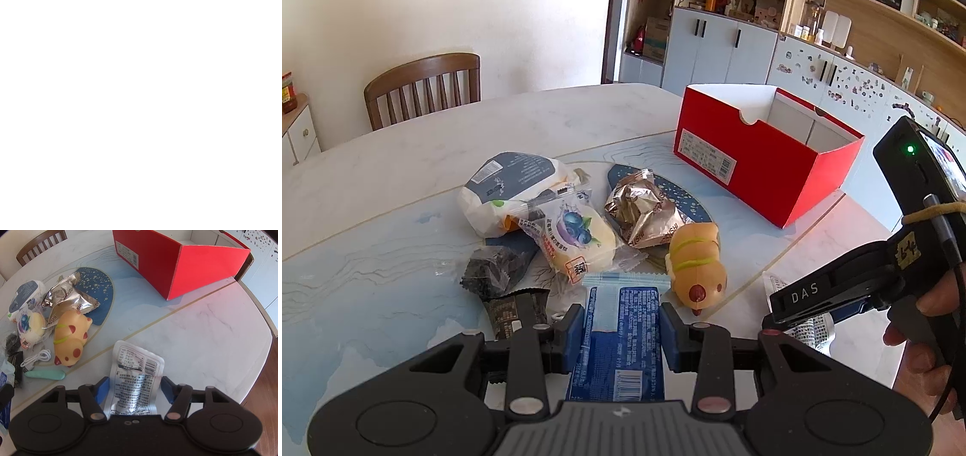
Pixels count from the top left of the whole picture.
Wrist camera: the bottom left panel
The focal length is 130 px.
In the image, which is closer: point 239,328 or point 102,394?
point 102,394

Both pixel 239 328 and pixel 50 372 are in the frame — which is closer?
pixel 50 372

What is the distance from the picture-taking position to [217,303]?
208mm

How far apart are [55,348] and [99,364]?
66 mm

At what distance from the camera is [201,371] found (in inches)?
6.63

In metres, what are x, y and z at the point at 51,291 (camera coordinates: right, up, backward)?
(-0.150, 0.101, -0.174)

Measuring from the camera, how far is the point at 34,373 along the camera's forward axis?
0.551ft

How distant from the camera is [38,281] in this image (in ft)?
0.649

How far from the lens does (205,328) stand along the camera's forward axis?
19.0 cm

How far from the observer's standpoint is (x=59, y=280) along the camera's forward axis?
0.245m

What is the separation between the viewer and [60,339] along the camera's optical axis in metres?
0.143

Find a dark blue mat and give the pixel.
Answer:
(102, 291)

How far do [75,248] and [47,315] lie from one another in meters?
0.295

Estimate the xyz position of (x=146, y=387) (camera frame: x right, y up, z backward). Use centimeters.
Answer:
(1.0, -3.9, -12.7)

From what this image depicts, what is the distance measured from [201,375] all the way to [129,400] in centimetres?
11.1

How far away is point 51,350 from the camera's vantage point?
0.186m

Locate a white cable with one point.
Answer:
(36, 359)

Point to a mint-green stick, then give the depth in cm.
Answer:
(45,374), 16.8 cm

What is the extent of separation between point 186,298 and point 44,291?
0.947ft

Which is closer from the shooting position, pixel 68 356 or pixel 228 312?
pixel 68 356
